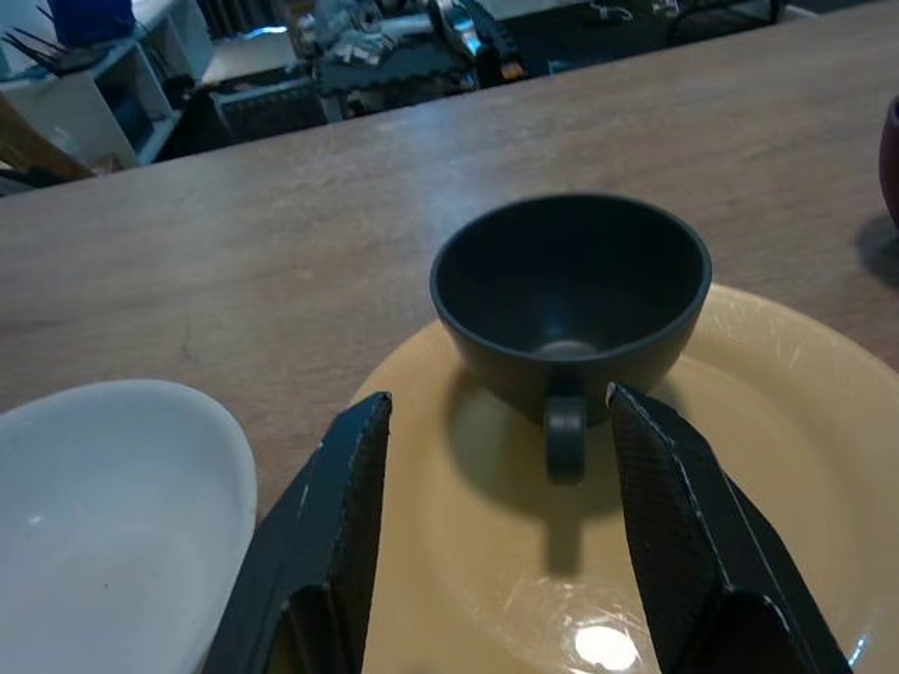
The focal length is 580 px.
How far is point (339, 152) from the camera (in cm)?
51.0
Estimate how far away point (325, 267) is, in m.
0.379
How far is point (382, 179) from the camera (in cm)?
46.0
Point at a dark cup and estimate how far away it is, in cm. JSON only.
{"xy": [571, 295], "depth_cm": 26.7}
